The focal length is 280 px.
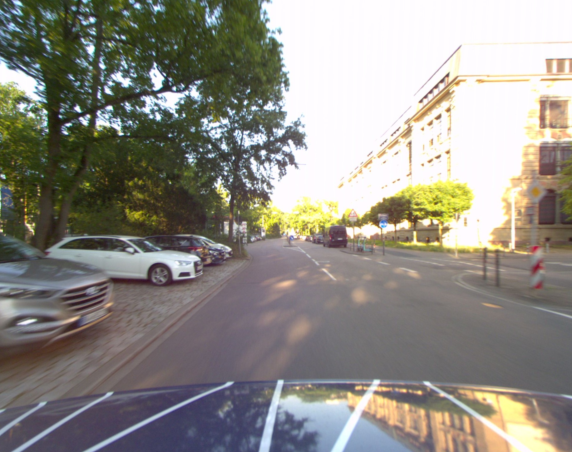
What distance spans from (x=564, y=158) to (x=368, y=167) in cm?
3681

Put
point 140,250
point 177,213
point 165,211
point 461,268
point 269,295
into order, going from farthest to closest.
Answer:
point 165,211, point 177,213, point 461,268, point 140,250, point 269,295

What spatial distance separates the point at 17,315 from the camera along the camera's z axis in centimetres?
286

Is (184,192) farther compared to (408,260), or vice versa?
(184,192)

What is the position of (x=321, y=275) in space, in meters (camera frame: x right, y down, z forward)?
(1.17, 1.67, 9.44)

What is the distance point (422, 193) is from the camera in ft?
73.9

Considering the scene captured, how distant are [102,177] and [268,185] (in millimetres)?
12121

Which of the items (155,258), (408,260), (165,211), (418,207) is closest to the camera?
(155,258)

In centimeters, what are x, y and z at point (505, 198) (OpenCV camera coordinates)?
(2158, -265, 2855)

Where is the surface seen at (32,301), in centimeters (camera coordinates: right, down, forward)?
(-274, 81, 298)

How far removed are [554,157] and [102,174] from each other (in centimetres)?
4029

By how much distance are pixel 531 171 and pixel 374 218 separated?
52.7 feet

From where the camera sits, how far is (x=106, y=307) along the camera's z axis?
13.2ft

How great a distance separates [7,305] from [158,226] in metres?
18.4

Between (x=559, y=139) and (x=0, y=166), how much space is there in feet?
157

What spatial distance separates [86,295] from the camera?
361 cm

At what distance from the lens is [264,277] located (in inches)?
422

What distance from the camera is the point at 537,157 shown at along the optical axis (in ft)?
93.3

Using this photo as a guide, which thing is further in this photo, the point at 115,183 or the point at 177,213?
the point at 115,183

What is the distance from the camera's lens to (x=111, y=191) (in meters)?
21.1

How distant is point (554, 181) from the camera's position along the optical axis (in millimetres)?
28578

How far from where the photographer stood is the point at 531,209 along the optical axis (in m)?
28.3

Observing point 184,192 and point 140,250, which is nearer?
point 140,250
